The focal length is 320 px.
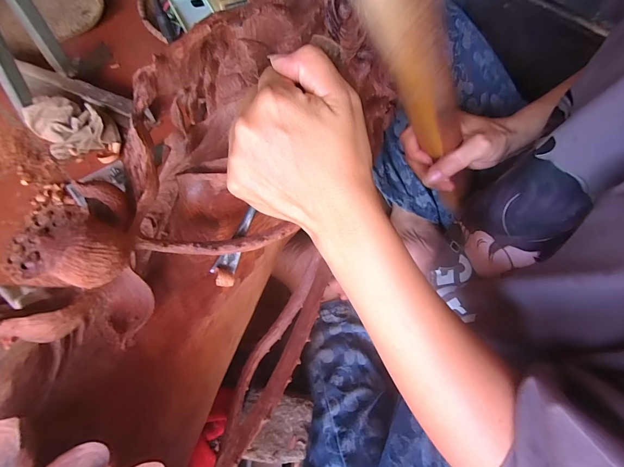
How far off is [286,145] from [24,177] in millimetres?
599

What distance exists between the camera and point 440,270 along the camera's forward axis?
0.391 meters

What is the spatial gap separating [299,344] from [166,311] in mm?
91

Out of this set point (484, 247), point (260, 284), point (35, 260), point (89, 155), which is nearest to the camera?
point (35, 260)

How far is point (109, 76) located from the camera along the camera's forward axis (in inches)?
25.32

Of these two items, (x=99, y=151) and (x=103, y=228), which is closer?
(x=103, y=228)

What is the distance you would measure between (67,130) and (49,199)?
0.416 feet

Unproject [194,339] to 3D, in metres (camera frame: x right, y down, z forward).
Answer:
(-0.077, 0.070, 0.210)

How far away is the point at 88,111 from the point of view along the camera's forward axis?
572 mm

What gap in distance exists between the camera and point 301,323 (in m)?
0.234

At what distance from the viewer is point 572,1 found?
1.764ft

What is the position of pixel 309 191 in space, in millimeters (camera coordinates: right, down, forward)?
(-1, -24, 185)

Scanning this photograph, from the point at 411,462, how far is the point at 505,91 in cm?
48.9

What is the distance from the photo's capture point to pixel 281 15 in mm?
268

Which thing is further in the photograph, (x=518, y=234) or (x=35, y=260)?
(x=518, y=234)

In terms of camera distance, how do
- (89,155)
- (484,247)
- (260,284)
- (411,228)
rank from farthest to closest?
(89,155)
(411,228)
(484,247)
(260,284)

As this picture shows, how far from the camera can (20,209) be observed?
52.2cm

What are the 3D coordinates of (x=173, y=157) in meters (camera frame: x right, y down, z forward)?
(-0.112, -0.062, 0.259)

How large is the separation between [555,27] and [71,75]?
866 millimetres

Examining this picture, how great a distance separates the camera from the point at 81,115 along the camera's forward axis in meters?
0.568

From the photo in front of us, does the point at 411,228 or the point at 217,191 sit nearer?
the point at 217,191

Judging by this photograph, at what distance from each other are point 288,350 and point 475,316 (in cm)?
20.2

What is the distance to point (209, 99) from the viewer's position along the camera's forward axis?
0.362 m
